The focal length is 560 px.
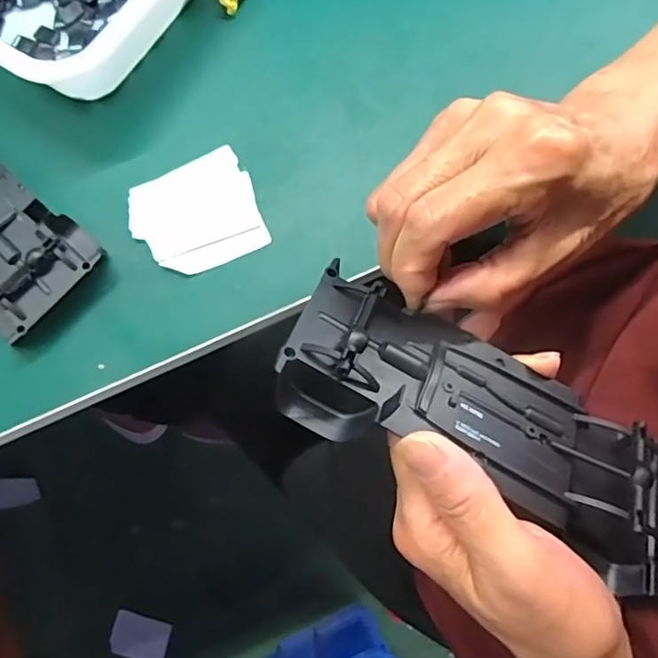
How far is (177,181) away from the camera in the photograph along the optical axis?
35.0cm

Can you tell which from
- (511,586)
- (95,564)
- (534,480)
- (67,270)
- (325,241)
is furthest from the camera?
(95,564)

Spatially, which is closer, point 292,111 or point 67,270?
point 67,270

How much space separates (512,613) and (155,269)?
0.257 m

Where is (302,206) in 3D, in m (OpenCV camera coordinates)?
(-0.018, -0.078, 0.356)

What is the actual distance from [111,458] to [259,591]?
352 millimetres

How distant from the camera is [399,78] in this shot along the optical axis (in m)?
0.379

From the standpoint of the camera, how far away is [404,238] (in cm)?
23.3

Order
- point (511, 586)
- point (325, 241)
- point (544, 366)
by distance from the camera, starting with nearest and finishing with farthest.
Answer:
1. point (511, 586)
2. point (544, 366)
3. point (325, 241)

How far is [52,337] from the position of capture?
32.7cm

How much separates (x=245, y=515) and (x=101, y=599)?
283 millimetres

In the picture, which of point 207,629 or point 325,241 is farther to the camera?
point 207,629

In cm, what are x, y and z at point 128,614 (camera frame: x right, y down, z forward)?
(-34.8, 49.4, 94.2)

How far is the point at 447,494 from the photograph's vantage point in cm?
21.0

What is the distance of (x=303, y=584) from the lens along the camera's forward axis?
979 mm

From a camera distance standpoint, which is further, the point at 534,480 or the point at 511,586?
the point at 534,480

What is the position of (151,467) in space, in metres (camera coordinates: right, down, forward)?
(-0.321, 0.249, 0.985)

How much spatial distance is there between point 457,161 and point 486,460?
11.9 cm

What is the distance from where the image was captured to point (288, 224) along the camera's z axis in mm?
352

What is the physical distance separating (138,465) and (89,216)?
73.6cm

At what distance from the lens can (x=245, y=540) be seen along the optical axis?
99.5cm

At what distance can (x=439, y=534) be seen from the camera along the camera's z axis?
0.221 meters

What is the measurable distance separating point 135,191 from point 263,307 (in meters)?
0.111
